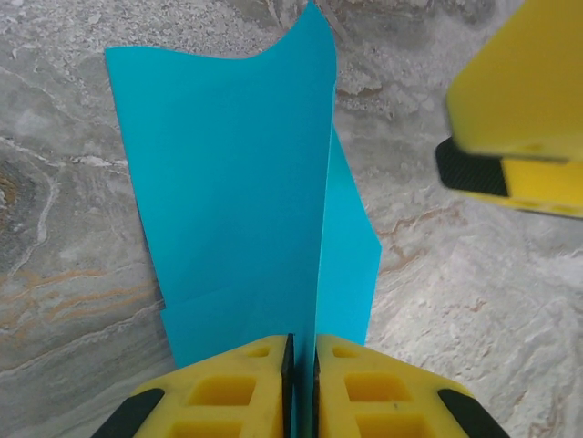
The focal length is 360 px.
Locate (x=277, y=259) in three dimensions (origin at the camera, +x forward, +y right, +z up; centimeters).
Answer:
(13.2, -0.7, -1.5)

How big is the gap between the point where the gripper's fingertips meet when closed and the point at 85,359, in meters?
0.06

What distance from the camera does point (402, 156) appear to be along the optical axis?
7.38 inches

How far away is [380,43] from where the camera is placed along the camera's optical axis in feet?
0.69

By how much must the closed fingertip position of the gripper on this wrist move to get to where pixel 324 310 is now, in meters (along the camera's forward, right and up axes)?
(0.043, 0.010, 0.000)

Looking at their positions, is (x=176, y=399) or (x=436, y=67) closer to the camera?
(x=176, y=399)

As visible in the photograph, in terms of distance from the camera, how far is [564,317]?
0.21 metres

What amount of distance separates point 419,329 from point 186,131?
12.8 centimetres

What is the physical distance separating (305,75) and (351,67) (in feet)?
0.11

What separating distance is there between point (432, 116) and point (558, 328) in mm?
143

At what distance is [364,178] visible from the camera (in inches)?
6.71

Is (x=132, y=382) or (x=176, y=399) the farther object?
(x=132, y=382)

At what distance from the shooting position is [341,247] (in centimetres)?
14.9

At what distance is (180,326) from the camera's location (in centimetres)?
11.2

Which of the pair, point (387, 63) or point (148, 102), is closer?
point (148, 102)

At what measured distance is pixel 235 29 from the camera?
0.532 feet

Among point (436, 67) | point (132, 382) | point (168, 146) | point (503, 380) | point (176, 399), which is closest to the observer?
point (176, 399)

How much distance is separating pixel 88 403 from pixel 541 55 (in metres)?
0.13

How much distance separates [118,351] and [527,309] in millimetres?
203

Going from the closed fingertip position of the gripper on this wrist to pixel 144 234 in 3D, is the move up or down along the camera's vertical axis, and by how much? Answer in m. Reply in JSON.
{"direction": "up", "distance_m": 0.030}

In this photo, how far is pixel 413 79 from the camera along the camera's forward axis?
0.21 meters

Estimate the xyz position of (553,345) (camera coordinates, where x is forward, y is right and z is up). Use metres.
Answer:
(0.197, 0.143, -0.070)

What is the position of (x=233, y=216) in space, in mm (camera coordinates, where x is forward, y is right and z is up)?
(132, -23, 1)

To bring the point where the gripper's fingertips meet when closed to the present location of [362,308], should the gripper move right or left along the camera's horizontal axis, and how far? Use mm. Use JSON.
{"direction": "right", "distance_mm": 25}

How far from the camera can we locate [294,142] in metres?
0.15

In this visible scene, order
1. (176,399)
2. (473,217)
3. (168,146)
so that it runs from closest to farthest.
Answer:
(176,399)
(168,146)
(473,217)

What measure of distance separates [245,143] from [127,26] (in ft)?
0.21
